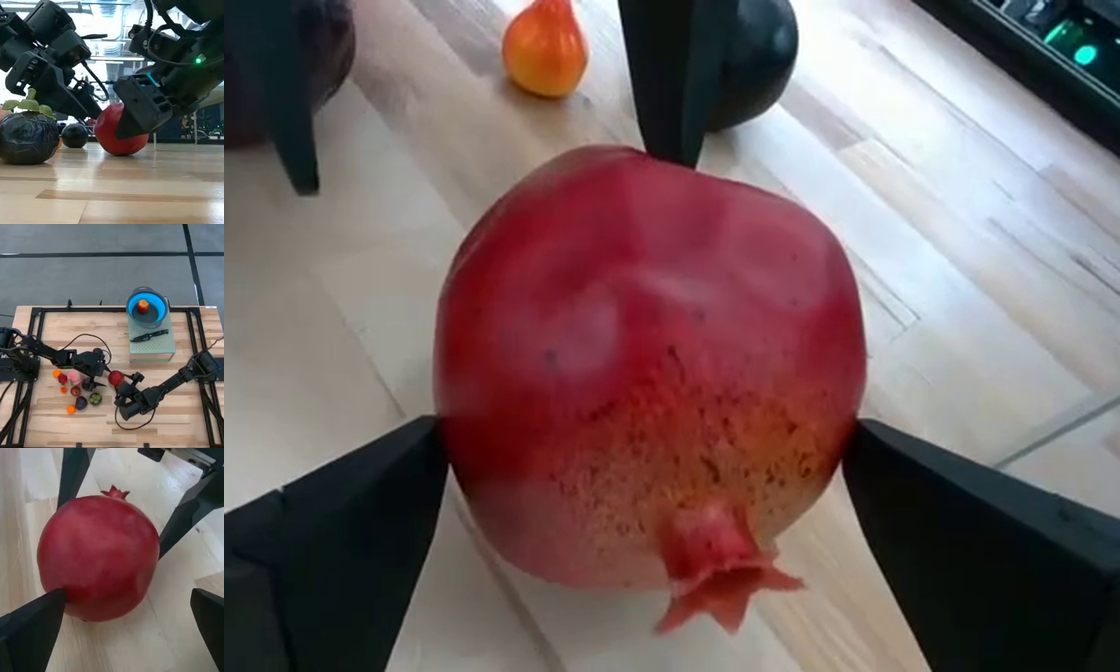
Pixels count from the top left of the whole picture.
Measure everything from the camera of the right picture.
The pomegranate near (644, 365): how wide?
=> About 66 mm.
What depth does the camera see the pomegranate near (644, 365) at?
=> 79 mm or so.
